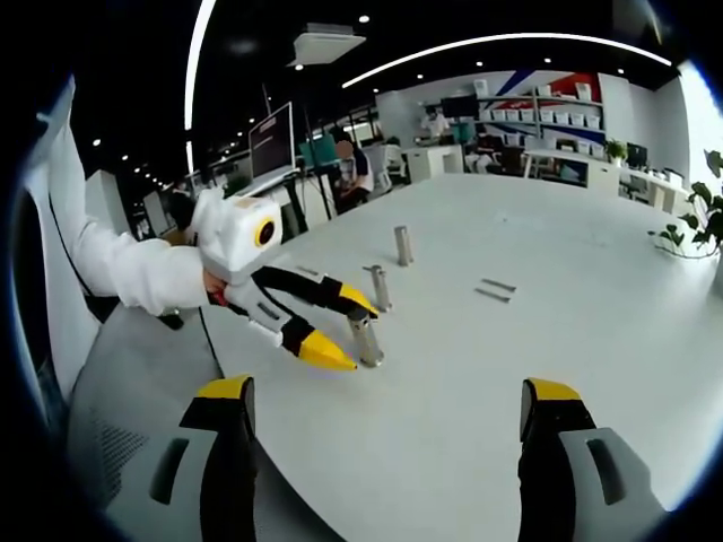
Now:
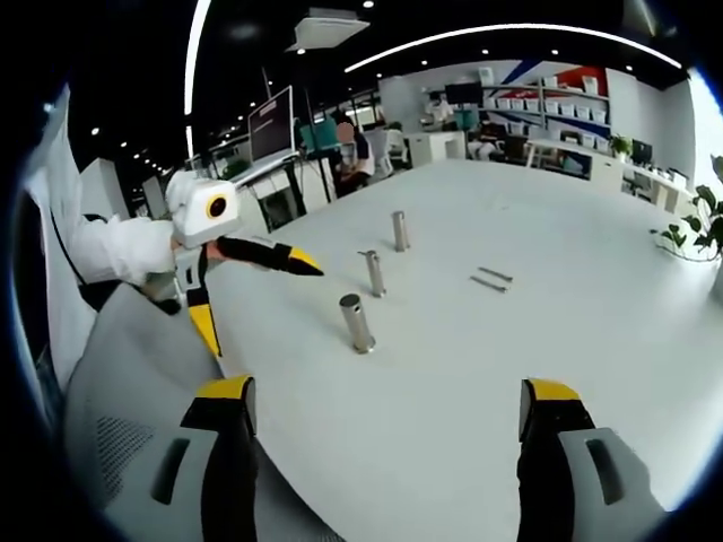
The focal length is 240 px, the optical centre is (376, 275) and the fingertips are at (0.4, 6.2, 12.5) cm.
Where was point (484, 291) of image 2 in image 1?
[488, 302]
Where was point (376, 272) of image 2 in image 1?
[382, 287]
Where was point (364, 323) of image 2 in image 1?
[372, 338]
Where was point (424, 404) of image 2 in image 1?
[433, 415]
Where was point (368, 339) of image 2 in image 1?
[377, 353]
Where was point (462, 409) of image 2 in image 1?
[469, 417]
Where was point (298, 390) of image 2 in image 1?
[306, 404]
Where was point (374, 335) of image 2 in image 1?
[382, 349]
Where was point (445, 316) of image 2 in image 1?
[451, 328]
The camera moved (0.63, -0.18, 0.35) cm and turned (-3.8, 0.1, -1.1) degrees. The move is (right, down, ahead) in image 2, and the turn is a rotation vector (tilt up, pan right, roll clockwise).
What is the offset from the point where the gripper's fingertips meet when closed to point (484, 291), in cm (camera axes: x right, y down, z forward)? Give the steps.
Same point in image 1: (488, 302)
Lens distortion: small
Corrected for the turn = (488, 302) rotated by (3.8, -0.1, 1.1) degrees = (486, 288)
Parallax in y = 288 - 291 = -3 px, too small to triangulate
Depth ≈ 28.0 cm
Right of the camera ≈ 13.6 cm
Down from the camera ≈ 2.0 cm
Offset = (right, down, depth) - fingertips = (13.6, 2.0, 28.0) - (0.4, 6.2, 12.5) = (13.2, -4.2, 15.5) cm
Between the fingers? no
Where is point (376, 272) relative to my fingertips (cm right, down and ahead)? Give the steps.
Same point in image 1: (382, 287)
Lens distortion: small
Corrected for the turn = (382, 287) rotated by (3.8, -0.1, 1.1) degrees = (381, 271)
Parallax in x = 381 - 376 = 5 px, too small to triangulate
Depth ≈ 29.0 cm
Right of the camera = (x - centre x) · depth / focal length = (376 - 376) · 29.0 / 240 = 0.0 cm
Down from the camera = (y - centre y) · depth / focal length = (272 - 275) · 29.0 / 240 = -0.4 cm
Offset = (right, down, depth) - fingertips = (0.0, -0.4, 29.0) - (0.4, 6.2, 12.5) = (-0.4, -6.6, 16.5) cm
Between the fingers? no
